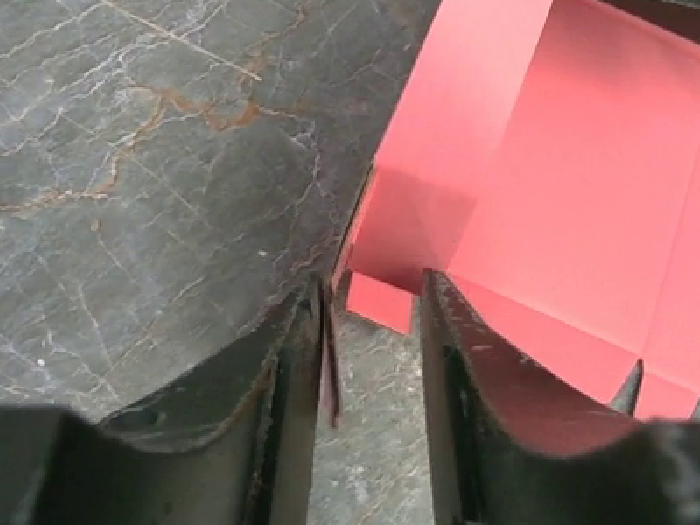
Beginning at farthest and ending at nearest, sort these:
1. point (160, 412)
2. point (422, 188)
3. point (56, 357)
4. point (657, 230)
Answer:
point (657, 230), point (56, 357), point (422, 188), point (160, 412)

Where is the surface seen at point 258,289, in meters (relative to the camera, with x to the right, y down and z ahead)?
(-0.028, 0.008, 0.211)

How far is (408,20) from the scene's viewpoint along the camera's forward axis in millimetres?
232

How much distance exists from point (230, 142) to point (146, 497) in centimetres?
17.7

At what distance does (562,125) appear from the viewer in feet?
0.739

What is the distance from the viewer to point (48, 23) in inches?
8.37

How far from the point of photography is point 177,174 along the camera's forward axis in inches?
8.36

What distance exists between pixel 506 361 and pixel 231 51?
0.160 metres

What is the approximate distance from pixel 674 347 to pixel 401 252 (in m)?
0.119

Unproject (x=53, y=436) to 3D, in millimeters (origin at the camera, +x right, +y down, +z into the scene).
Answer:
(-16, 9, 38)

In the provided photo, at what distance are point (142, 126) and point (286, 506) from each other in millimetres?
148

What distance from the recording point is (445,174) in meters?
0.144

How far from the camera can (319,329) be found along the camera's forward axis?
13.4 cm

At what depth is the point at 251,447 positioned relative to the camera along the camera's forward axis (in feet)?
0.240

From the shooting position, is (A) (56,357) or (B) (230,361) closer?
(B) (230,361)

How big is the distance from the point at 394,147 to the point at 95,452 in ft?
0.364

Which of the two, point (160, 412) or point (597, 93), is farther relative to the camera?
point (597, 93)

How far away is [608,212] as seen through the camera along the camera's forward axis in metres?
0.224

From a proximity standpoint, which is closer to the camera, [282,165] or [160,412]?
[160,412]

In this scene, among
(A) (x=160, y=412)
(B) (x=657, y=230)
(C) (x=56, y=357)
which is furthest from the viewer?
(B) (x=657, y=230)

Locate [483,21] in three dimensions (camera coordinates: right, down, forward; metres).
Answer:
(0.030, -0.053, 0.146)

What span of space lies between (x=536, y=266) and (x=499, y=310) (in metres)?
0.019

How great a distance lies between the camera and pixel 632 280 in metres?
0.223
